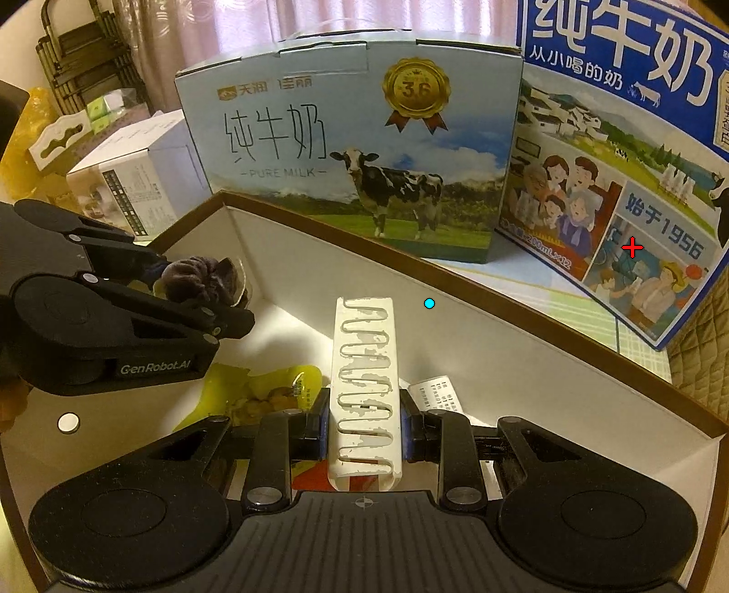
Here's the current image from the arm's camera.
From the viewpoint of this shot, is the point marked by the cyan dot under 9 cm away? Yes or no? No
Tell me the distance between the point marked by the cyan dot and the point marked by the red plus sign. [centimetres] 20.3
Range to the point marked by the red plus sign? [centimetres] 21.5
